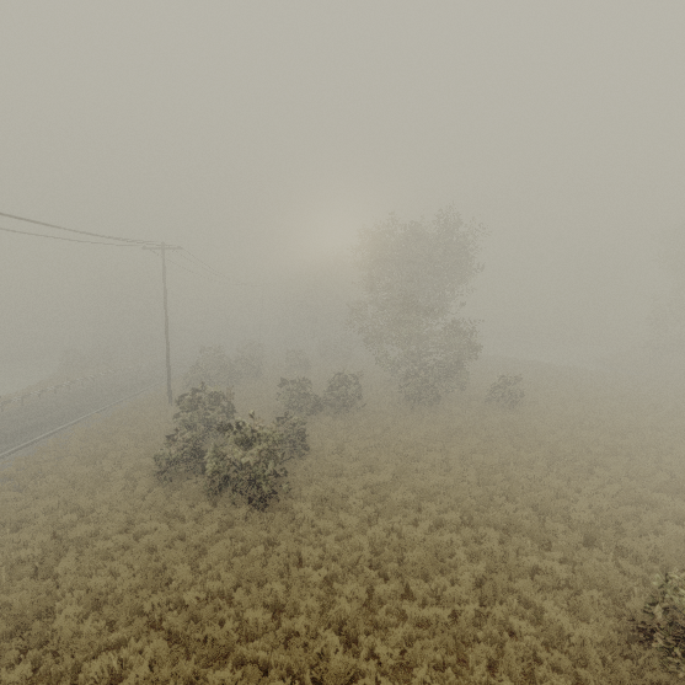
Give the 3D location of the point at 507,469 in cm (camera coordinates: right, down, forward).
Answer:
(687, 536, 1650)

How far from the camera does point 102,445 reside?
20.4m

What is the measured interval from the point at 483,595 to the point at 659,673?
10.9 ft

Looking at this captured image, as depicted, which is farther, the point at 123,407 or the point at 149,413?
the point at 123,407

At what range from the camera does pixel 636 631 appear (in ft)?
25.3

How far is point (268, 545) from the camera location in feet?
39.9

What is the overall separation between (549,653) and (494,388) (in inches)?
835

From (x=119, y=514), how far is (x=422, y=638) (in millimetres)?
10437

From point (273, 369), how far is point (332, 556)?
1374 inches

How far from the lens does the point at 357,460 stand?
18.1 metres

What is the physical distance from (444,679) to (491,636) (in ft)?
5.42

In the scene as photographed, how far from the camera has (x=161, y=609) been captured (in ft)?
30.4

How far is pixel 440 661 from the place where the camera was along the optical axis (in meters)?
7.83

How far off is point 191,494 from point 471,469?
1158cm

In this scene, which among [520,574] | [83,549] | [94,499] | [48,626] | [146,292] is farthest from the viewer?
[146,292]

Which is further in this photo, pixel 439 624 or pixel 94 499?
pixel 94 499

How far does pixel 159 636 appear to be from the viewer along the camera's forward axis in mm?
8563

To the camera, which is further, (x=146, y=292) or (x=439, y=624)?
(x=146, y=292)

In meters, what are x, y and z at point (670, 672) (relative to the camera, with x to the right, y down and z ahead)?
(6.37, 6.43, 7.59)

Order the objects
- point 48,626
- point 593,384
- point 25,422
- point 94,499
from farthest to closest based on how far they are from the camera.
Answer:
point 593,384
point 25,422
point 94,499
point 48,626
